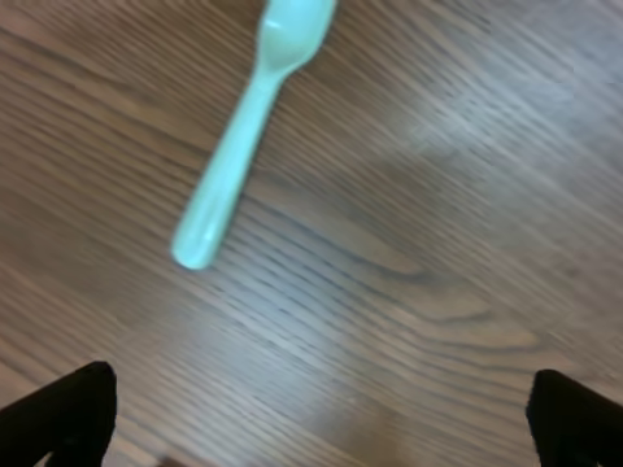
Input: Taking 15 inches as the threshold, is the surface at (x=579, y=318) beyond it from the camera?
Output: no
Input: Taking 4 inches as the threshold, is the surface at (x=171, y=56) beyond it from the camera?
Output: yes
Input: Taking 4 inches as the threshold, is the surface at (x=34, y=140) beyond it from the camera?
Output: yes
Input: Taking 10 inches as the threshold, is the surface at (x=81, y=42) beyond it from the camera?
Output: no
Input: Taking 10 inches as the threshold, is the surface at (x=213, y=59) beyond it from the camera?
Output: no
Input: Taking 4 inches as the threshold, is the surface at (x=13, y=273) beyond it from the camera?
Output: yes
